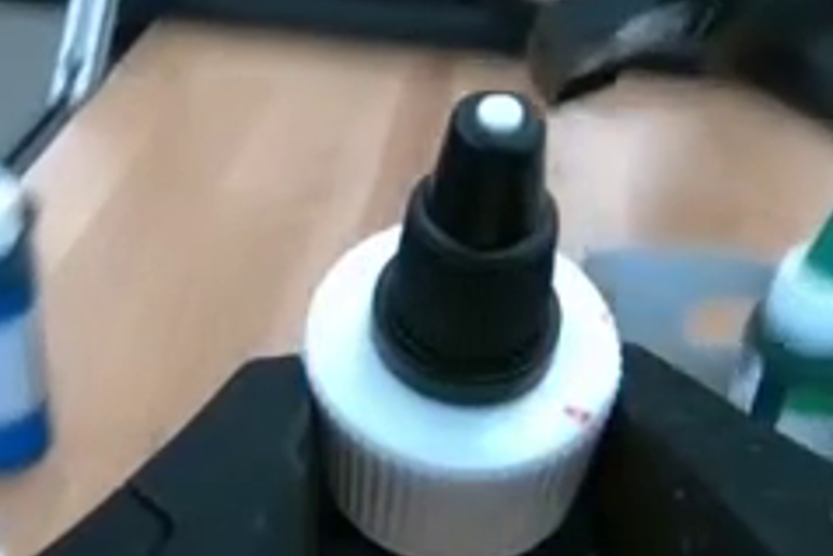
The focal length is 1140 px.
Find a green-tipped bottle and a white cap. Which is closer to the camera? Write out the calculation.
Green-tipped bottle: pixel (806, 344), depth ≈ 29.7 cm
White cap: pixel (456, 480), depth ≈ 8.7 cm
Depths: 8.7 < 29.7
Closer to the camera: white cap
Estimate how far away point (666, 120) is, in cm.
59.5
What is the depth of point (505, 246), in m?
0.08
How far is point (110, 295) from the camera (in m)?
0.44
